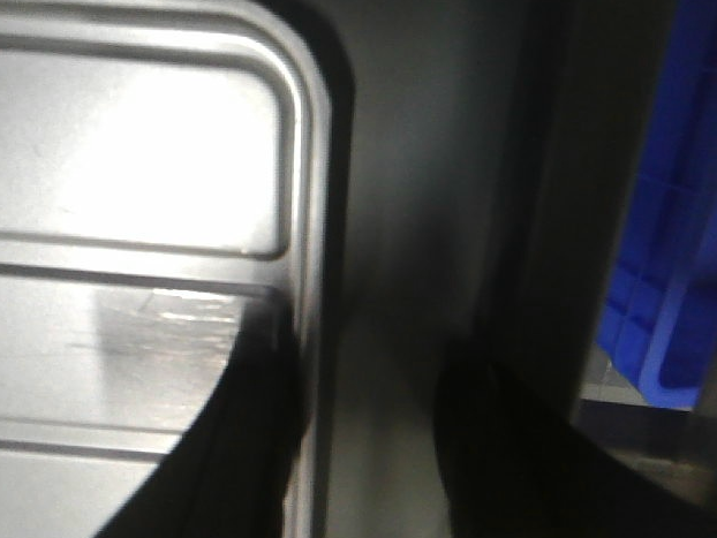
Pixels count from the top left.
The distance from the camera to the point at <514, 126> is 9.4cm.
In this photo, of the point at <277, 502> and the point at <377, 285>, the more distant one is the point at <377, 285>.
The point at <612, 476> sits 7.1cm from the camera.
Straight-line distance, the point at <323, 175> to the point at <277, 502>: 5.0cm.
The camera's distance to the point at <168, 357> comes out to 11.3cm.
